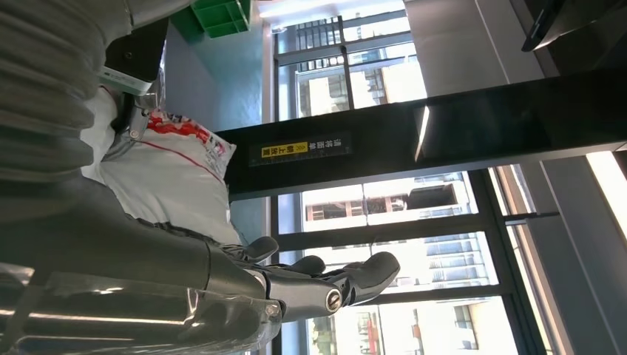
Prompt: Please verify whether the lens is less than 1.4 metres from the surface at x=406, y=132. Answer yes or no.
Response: yes

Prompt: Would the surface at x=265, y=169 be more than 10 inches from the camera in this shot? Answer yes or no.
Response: yes

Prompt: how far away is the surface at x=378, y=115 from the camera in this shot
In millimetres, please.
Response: Approximately 621 millimetres.

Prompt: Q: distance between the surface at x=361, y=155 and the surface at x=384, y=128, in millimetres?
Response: 70 millimetres

